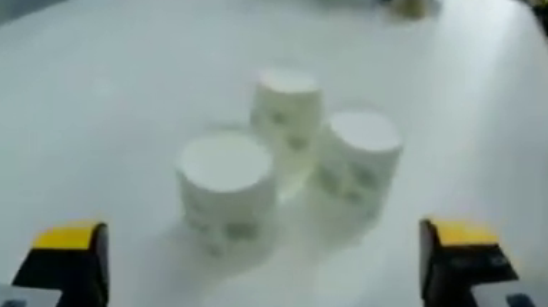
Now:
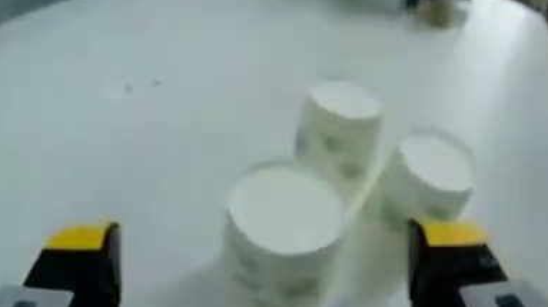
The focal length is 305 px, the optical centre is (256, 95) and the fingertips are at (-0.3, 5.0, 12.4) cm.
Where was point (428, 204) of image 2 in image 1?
[359, 170]
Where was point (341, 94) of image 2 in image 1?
[287, 76]
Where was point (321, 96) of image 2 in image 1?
[268, 78]
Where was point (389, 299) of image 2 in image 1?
[334, 260]
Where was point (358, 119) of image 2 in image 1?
[296, 94]
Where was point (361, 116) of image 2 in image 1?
[299, 91]
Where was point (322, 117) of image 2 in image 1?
[269, 96]
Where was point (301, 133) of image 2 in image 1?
[254, 111]
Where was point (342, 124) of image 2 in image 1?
[285, 100]
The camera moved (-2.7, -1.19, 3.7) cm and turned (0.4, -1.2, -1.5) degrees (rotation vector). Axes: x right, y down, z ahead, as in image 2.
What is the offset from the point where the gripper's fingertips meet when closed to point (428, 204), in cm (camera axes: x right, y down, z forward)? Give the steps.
Match in image 1: (359, 170)
Lens distortion: too large to triangulate
Estimated depth ≈ 13.0 cm
Right of the camera ≈ 8.7 cm
Down from the camera ≈ 5.6 cm
Offset = (right, down, depth) - fingertips = (8.7, 5.6, 13.0) - (-0.3, 5.0, 12.4) = (9.0, 0.6, 0.6) cm
Would the fingertips close on that exact spot? no
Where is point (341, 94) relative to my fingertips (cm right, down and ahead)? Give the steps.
Match in image 1: (287, 76)
Lens distortion: small
Corrected for the turn = (287, 76) rotated by (-0.4, 1.2, 1.5) degrees = (294, 79)
Parallax in x = 294 - 341 = -47 px
Pixels from centre = 294 - 256 = 38 px
Depth = (focal length · move right - pixels from centre · move ahead) / parallax = (305 · (-2.7) - 38 · 3.7) / (-47) = (-823.5 - 140.6) / (-47) = -964.1 / (-47) = 20.5 cm
Right of the camera = (x - centre x) · depth / focal length = (341 - 256) · 20.5 / 305 = 5.7 cm
Down from the camera = (y - centre y) · depth / focal length = (94 - 95) · 20.5 / 305 = -0.1 cm
Offset = (right, down, depth) - fingertips = (5.7, -0.1, 20.5) - (-0.3, 5.0, 12.4) = (6.0, -5.1, 8.1) cm
Would the fingertips close on that exact spot? no
